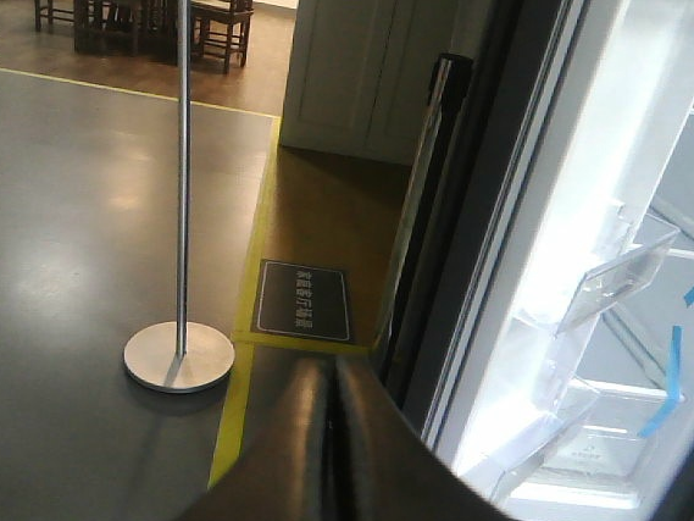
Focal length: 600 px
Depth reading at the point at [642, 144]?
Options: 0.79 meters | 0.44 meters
0.79 meters
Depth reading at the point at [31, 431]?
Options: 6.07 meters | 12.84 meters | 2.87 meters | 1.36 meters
1.36 meters
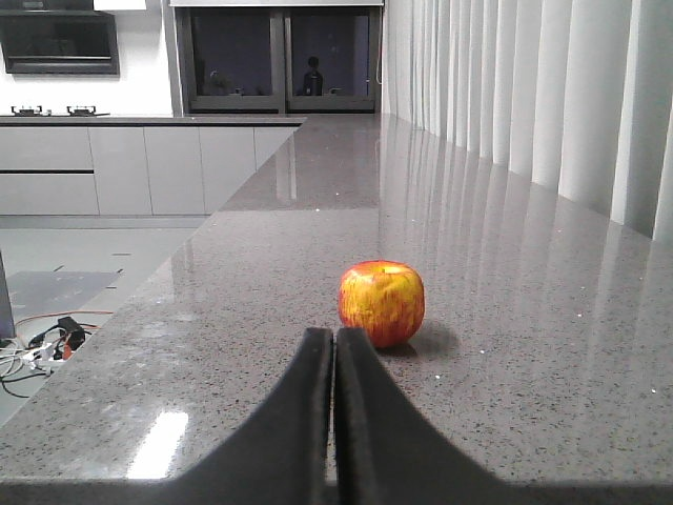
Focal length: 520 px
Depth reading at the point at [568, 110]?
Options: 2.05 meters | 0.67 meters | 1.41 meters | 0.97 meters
0.97 meters
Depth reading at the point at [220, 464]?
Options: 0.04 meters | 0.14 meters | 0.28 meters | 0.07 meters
0.07 meters
